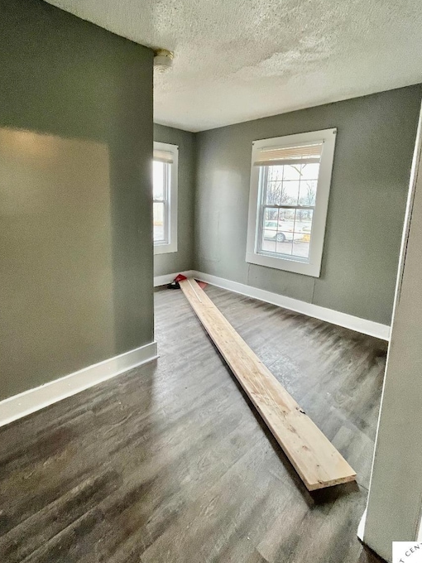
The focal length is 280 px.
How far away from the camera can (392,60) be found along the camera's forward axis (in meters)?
2.01

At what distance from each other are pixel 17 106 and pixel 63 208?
1.96ft

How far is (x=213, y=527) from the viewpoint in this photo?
1.28 meters

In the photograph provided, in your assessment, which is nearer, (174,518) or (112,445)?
(174,518)

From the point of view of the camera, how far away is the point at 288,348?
109 inches

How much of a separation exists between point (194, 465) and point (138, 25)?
2.63 m

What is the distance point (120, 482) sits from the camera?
1444 mm

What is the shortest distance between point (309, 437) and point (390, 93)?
309cm

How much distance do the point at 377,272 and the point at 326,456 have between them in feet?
6.84

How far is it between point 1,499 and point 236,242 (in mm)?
3594

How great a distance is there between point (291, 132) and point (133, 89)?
2.18 metres

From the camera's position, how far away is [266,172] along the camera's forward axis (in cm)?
372

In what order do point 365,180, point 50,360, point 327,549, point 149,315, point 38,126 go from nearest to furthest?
point 327,549, point 38,126, point 50,360, point 149,315, point 365,180

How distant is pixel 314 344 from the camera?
288 cm

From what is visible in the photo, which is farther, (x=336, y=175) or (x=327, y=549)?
(x=336, y=175)

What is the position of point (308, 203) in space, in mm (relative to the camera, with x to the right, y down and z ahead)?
(1200, -987, 3391)

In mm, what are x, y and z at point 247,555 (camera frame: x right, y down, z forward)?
(143, 1071, 1195)

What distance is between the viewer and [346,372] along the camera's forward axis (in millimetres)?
2412

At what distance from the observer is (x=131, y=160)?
1988 millimetres

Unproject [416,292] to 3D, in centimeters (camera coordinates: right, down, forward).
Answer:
(66, 3, 91)

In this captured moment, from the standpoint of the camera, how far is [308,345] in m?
2.84

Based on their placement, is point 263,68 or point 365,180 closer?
point 263,68

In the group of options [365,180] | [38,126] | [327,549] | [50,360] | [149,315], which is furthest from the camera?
[365,180]
